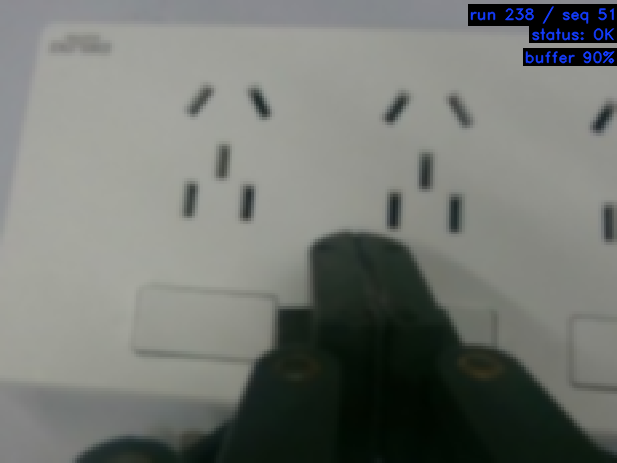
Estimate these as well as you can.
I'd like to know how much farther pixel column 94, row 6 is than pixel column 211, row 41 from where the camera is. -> by 3.3 cm
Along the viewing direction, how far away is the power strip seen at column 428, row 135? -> It's 12.1 cm away.
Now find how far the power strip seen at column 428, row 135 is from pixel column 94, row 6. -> About 10.9 cm, straight-line.
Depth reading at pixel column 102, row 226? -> That's 12.1 cm.
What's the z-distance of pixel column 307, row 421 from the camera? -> I'd say 6.2 cm.
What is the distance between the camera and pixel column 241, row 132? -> I'd say 12.4 cm.
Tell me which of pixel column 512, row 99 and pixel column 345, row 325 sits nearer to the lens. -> Pixel column 345, row 325 sits closer.
